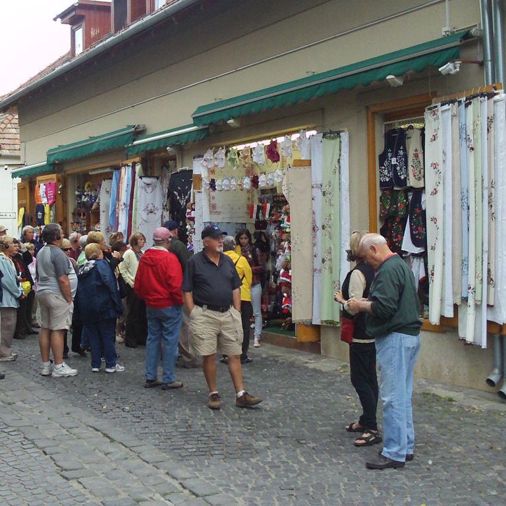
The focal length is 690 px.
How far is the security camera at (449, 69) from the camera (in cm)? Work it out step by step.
Edge pixels: (438, 70), (460, 65)
Actual span ≈ 24.4 cm
Span in the image = sqrt((460 - 438)^2 + (70 - 65)^2) = 23 px
Distance = focal length * actual span / span in the image = 690 * 24.4 / 23 = 732.0 cm
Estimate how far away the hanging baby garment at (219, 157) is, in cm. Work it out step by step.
Edge pixels: (219, 148), (220, 168)
Actual span ≈ 33.5 cm
Span in the image = sqrt((220 - 219)^2 + (168 - 148)^2) = 20 px
Distance = focal length * actual span / span in the image = 690 * 33.5 / 20 = 1155.8 cm
